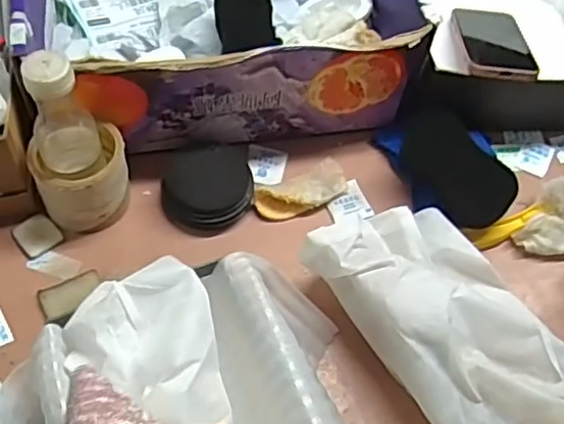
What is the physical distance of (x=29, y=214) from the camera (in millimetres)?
647

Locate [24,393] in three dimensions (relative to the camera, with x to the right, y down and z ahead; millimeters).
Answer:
(-205, 145, 502)

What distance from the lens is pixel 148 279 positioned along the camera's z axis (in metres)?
0.50

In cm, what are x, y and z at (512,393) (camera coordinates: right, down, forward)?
(18.5, 14.8, 52.7)

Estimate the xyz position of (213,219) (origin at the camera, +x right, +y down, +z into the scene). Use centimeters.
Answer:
(-7.0, 0.9, 65.2)

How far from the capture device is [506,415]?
528 mm

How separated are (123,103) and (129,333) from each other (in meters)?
0.27

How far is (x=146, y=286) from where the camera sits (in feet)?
1.62

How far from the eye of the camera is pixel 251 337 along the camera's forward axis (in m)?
0.51

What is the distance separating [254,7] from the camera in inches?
27.91

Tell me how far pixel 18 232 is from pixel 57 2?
0.28 metres

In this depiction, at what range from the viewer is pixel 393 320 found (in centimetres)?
54.0

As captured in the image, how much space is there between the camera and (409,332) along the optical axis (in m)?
0.54

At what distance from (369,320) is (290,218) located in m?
0.16

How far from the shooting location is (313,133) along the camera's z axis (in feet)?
2.42
